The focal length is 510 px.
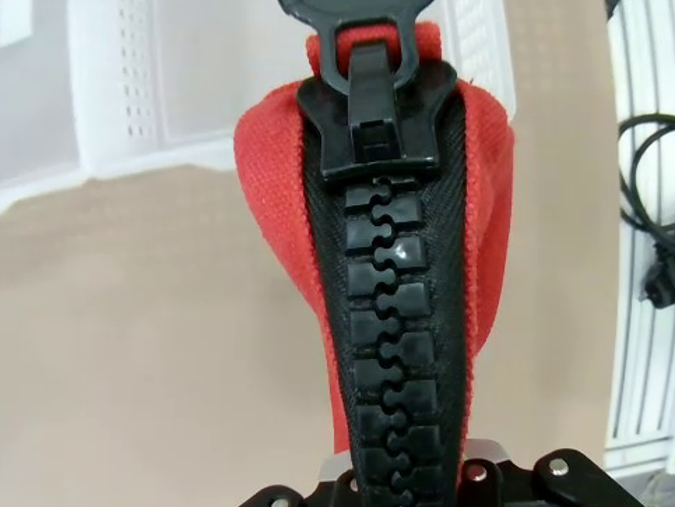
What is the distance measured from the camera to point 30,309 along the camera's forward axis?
345mm

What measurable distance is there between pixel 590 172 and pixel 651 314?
0.25m

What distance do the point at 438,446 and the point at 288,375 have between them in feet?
0.89

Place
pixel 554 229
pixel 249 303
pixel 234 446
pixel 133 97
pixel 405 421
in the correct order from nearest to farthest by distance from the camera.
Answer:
1. pixel 405 421
2. pixel 133 97
3. pixel 554 229
4. pixel 249 303
5. pixel 234 446

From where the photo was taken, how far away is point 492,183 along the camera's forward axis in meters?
0.11

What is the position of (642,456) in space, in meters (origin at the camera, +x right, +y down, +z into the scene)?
(0.357, 0.235, 0.487)

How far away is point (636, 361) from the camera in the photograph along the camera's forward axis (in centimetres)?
46.1

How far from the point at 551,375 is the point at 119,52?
348 millimetres

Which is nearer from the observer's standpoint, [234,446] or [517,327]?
[517,327]

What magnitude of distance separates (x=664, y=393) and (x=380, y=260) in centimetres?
54.9

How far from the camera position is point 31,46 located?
30.0 cm

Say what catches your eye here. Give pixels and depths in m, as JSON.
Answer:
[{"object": "basket", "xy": [120, 104], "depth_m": 0.262}]

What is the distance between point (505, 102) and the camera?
220mm

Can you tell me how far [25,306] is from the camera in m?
0.34

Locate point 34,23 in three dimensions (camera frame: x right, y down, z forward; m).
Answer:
(-0.221, -0.169, 0.296)

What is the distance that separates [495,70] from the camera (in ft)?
0.74

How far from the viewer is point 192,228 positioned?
32.2 centimetres

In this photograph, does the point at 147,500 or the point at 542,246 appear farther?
the point at 147,500
